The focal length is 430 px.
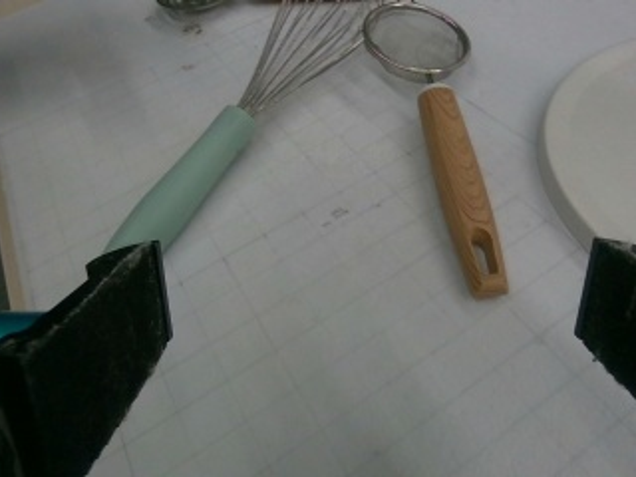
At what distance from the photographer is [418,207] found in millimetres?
223

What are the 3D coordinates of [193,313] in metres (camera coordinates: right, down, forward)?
(-0.059, 0.036, 0.208)

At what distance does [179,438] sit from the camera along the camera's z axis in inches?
6.93

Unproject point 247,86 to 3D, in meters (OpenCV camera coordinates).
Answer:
(-0.048, -0.105, 0.299)

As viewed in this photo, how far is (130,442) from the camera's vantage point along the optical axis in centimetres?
17.8

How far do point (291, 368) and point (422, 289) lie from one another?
6.9 centimetres

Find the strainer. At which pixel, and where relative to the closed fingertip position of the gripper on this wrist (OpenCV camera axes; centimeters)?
(448, 110), offset (5.8, -7.4, 11.4)

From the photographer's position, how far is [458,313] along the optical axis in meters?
0.188

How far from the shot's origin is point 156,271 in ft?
0.292

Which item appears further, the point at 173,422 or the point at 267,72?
the point at 267,72

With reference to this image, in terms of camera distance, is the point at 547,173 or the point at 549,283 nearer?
the point at 549,283

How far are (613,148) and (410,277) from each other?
124mm

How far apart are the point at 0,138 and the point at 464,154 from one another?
317 millimetres

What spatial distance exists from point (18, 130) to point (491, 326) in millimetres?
339

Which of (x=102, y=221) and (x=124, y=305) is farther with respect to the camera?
(x=102, y=221)

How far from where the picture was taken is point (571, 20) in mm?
295

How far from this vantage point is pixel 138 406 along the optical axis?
18.6cm

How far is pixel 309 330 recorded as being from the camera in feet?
0.637
